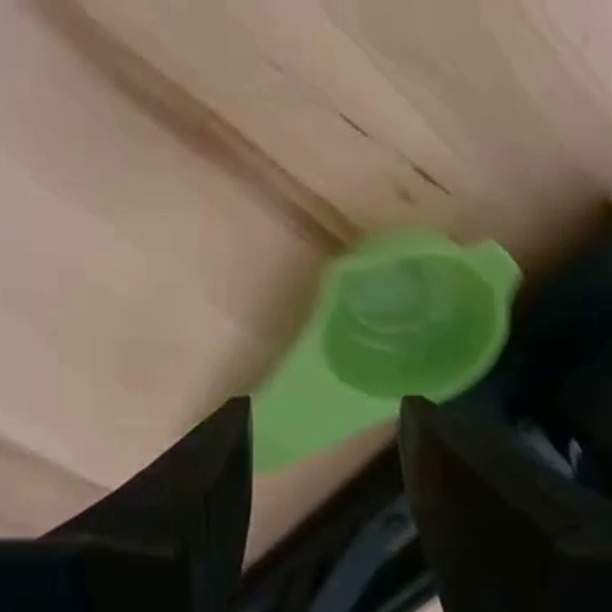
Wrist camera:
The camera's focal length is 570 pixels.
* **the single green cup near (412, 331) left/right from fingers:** Right 1.5 in.
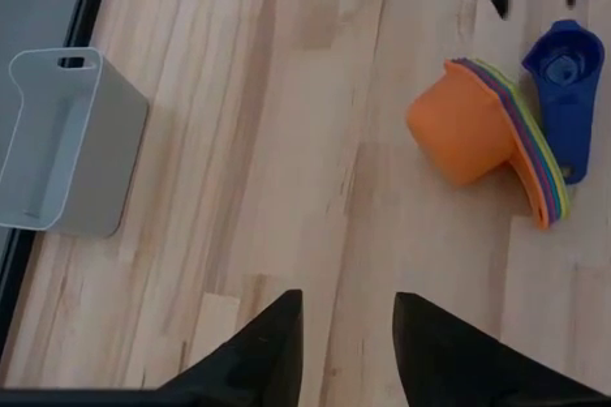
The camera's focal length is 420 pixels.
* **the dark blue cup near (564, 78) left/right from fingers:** Right 7.7 in.
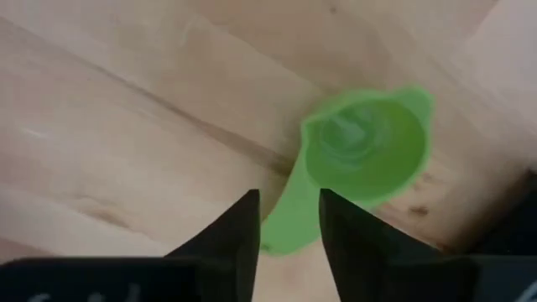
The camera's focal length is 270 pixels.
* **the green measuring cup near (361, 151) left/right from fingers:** Right 1.7 in.
